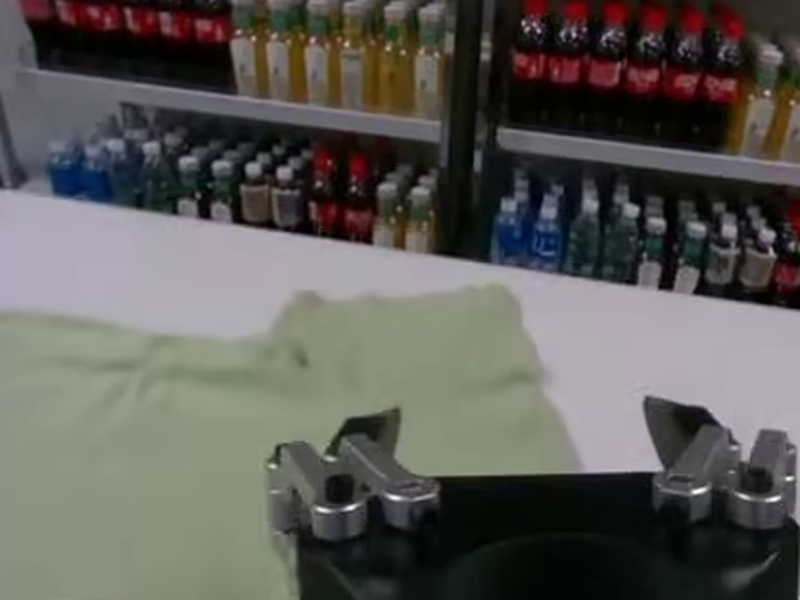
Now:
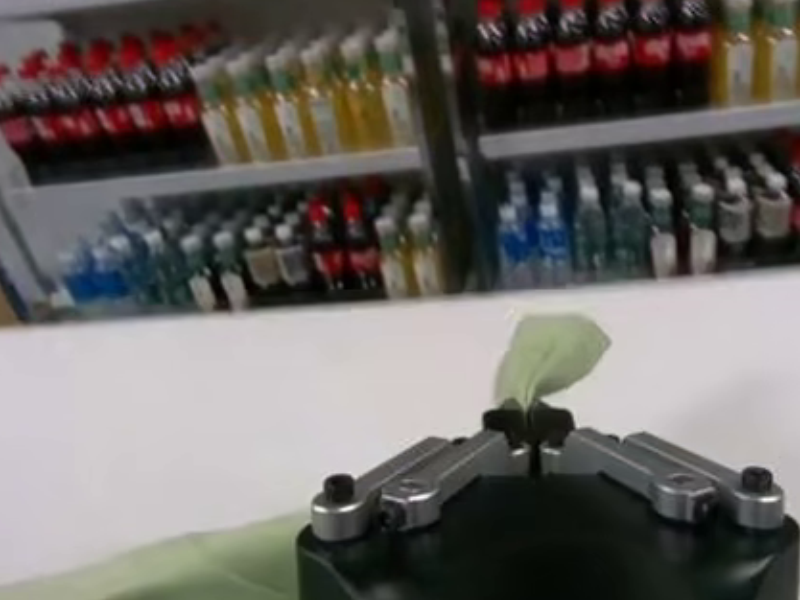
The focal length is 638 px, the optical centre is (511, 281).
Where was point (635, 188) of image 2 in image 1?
[634, 211]
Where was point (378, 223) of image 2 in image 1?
[381, 187]
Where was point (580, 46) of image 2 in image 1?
[614, 64]
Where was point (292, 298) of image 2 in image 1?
hidden
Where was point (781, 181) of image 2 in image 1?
[771, 236]
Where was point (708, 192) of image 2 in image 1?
[702, 231]
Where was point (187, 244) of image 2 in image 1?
[184, 163]
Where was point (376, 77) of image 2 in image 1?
[413, 45]
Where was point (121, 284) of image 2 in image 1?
[107, 186]
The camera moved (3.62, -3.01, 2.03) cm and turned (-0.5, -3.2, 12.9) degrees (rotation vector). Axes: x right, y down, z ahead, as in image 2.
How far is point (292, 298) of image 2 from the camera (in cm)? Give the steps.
Same point in image 1: hidden, so can't triangulate
Depth ~ 137.7 cm
